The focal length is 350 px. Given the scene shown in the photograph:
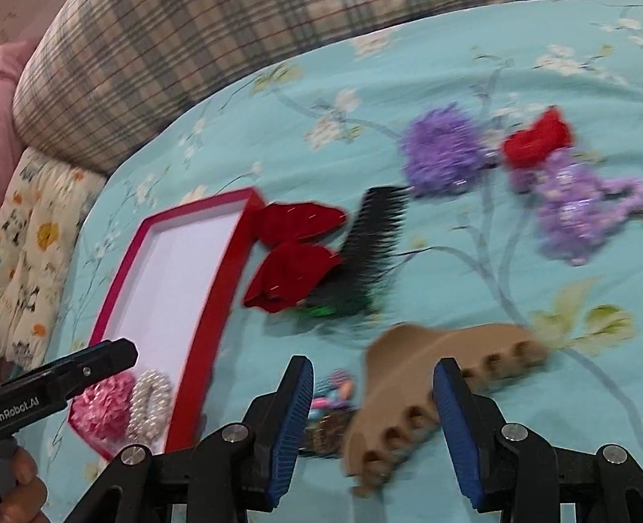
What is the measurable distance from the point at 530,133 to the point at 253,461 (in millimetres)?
237

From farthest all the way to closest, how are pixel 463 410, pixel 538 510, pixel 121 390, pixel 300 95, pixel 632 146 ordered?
pixel 300 95, pixel 121 390, pixel 632 146, pixel 463 410, pixel 538 510

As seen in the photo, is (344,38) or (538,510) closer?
(538,510)

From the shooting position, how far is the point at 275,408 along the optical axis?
88 millimetres

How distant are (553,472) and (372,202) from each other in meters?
0.26

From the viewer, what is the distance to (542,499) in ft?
0.16

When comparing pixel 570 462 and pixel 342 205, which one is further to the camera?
pixel 342 205

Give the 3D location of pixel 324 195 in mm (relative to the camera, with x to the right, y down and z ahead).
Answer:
(2, -62, 329)

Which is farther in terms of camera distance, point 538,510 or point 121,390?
point 121,390

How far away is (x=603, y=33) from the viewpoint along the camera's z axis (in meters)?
0.22

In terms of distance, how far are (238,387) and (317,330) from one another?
0.08 meters

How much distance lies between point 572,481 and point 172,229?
0.46 m

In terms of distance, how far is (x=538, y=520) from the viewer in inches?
1.72

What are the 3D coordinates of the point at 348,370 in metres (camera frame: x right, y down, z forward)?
(0.017, 0.071, 0.225)

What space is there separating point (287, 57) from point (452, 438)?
502mm

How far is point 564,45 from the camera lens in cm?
23.6

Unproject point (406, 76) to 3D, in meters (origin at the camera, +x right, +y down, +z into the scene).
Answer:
(0.081, -0.192, 0.324)

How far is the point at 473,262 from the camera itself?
205mm

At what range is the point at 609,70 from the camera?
7.78 inches

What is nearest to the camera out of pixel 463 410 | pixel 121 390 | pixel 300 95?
pixel 463 410

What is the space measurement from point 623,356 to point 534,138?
0.14 m

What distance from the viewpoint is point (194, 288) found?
34.2 cm

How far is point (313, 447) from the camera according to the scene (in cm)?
20.1
